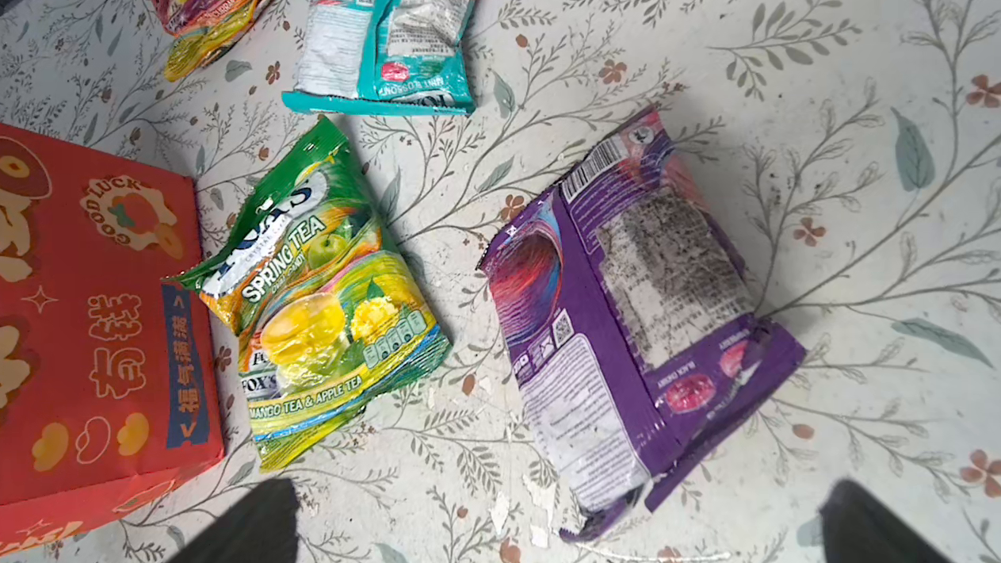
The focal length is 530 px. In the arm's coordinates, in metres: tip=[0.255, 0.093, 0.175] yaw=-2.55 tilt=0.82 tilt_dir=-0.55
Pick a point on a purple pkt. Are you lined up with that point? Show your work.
Purple pkt: pixel (647, 360)
Going straight down, the gripper lands at: (692, 435)
Gap right in the image ≈ -0.014 m
Gap up in the image ≈ 0.025 m
Image right, in the arm's axes = (cos(yaw), sin(yaw)) = (cos(-2.55), sin(-2.55)) = (-0.830, -0.558)
Image up, in the arm's axes = (-sin(yaw), cos(yaw)) = (0.558, -0.830)
Move = gap right × image right + gap up × image up = -0.014 × (-0.830, -0.558) + 0.025 × (0.558, -0.830) = (0.026, -0.013) m
New position = tip + move = (0.255, 0.093) + (0.026, -0.013) = (0.281, 0.080) m
Distance to move = √(0.026² + (-0.013)²) = 0.029 m
Lined up (within 0.02 m)? 0.029 ≥ 0.02, so no
